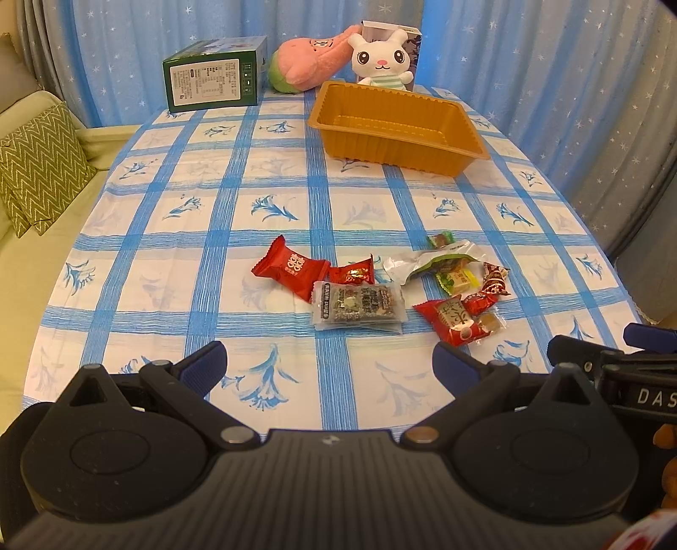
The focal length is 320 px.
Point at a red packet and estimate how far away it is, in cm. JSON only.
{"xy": [292, 270], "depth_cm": 29.3}
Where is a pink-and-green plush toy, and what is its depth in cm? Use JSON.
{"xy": [301, 64], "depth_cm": 57.3}
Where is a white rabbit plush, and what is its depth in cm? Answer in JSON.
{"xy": [381, 64], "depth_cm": 53.6}
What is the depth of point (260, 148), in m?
0.47
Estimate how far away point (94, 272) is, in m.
0.29
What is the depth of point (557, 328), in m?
0.29
